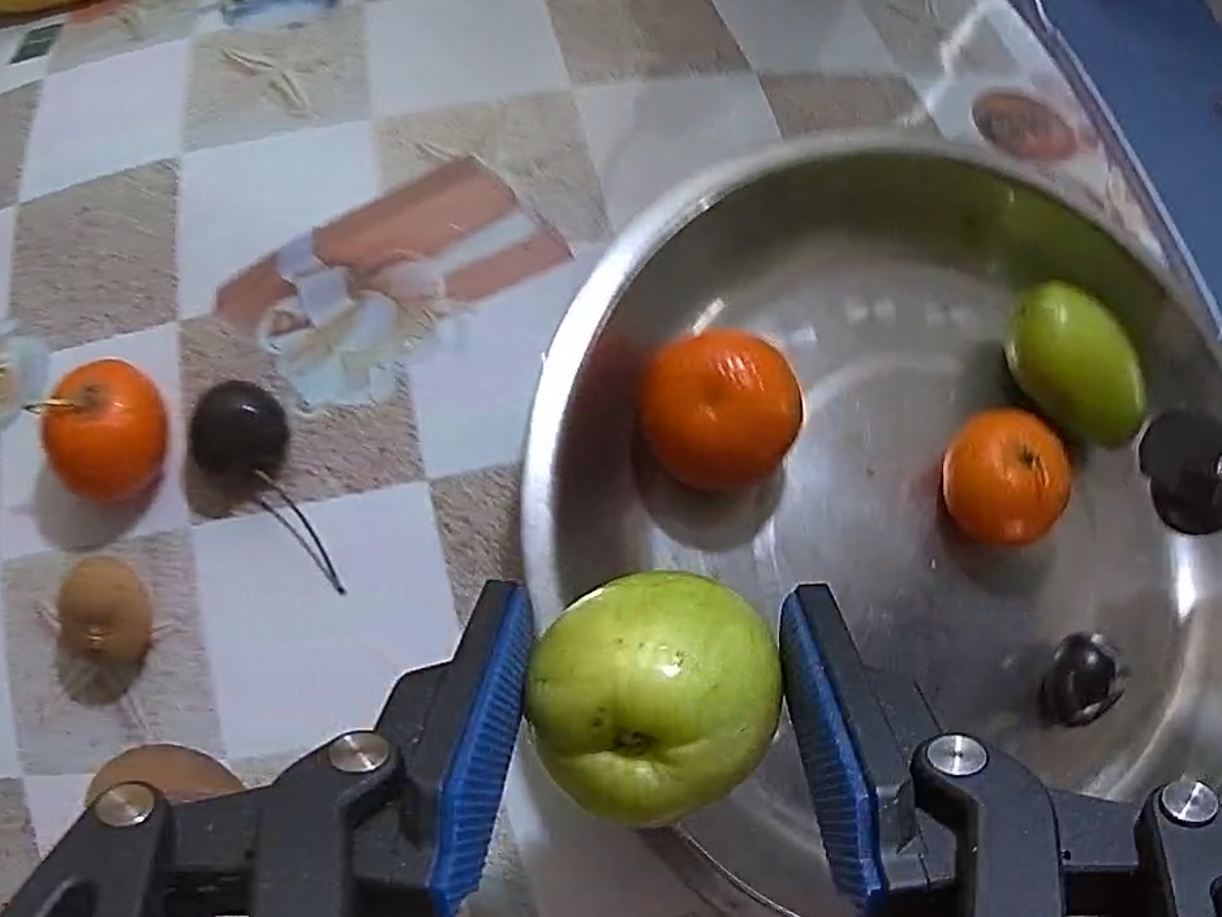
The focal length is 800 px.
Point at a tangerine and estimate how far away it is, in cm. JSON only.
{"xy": [723, 405], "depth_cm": 18.1}
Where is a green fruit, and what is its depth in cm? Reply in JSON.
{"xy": [1071, 352], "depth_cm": 20.6}
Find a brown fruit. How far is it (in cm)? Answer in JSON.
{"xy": [108, 623], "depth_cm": 14.9}
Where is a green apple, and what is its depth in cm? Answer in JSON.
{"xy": [650, 688], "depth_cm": 9.5}
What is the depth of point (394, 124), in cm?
23.5
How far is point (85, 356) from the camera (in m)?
0.191
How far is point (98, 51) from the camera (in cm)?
23.2
